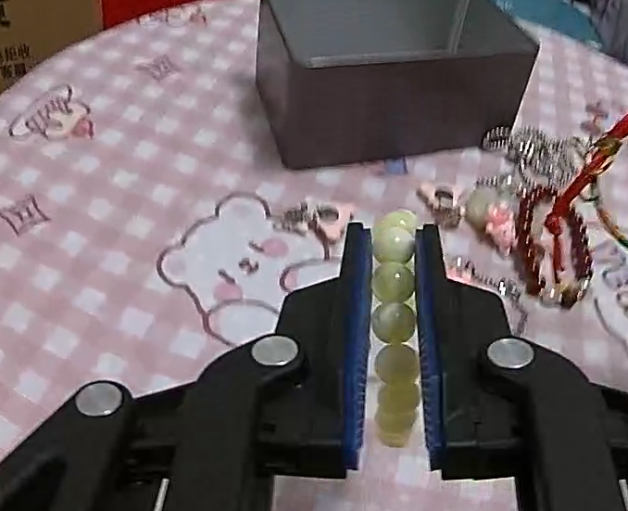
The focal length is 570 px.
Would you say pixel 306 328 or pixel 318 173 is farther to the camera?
pixel 318 173

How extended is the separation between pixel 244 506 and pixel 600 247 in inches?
10.68

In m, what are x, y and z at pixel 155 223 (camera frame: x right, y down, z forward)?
(-0.076, -0.013, 0.269)

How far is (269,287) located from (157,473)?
0.18 metres

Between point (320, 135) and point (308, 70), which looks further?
point (320, 135)

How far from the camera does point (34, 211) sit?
0.26 metres

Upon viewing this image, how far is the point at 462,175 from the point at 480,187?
1.5cm

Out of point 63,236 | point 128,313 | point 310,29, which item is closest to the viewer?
point 128,313

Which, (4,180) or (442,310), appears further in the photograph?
(4,180)

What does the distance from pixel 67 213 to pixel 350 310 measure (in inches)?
8.37

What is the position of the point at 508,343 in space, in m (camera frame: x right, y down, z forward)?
(0.029, 0.014, 0.084)

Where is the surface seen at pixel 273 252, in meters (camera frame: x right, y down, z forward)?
(-0.019, -0.001, 0.266)

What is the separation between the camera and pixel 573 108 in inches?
14.35

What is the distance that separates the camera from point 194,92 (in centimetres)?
33.7

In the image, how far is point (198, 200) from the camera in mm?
281

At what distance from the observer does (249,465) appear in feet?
0.23

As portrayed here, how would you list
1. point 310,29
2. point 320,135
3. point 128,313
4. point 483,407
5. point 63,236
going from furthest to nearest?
1. point 310,29
2. point 320,135
3. point 63,236
4. point 128,313
5. point 483,407

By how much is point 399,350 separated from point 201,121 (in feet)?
0.77

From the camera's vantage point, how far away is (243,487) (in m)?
0.07

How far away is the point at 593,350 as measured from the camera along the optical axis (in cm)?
23.9

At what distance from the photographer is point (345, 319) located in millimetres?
95

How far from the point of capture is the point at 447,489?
19.8 centimetres

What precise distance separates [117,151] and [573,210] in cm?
25.2
